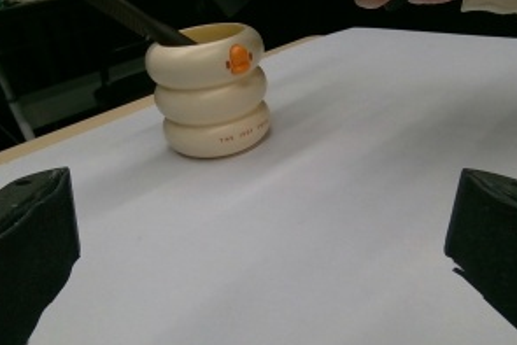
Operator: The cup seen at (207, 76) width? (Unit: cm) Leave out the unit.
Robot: 9.7
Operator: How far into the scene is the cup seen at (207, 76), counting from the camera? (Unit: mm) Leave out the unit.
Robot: 294
